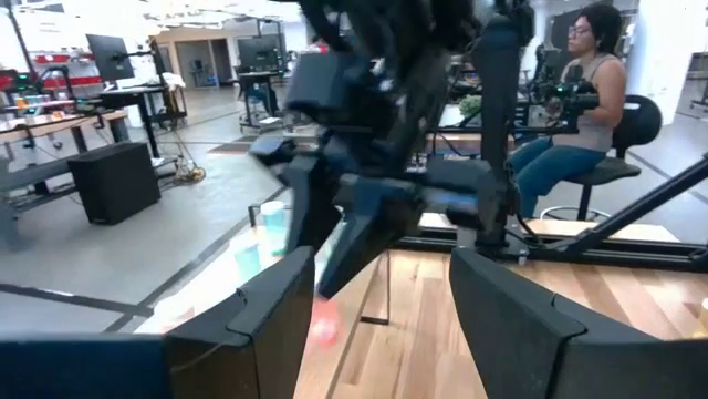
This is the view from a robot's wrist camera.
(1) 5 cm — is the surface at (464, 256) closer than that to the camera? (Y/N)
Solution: N.
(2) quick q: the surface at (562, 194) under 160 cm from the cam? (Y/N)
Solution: N.
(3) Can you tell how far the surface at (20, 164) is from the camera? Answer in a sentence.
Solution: The depth of the surface at (20, 164) is 283 cm.
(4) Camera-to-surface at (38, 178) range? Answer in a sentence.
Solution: The surface at (38, 178) is at a depth of 276 cm.
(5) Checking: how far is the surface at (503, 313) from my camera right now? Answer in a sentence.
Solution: From where the picture was taken, the surface at (503, 313) is about 8 cm away.
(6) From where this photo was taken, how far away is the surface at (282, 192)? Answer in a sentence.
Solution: The camera is separated from the surface at (282, 192) by 344 cm.
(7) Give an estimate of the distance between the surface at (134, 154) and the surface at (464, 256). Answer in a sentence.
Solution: The actual distance between the surface at (134, 154) and the surface at (464, 256) is close to 354 cm.
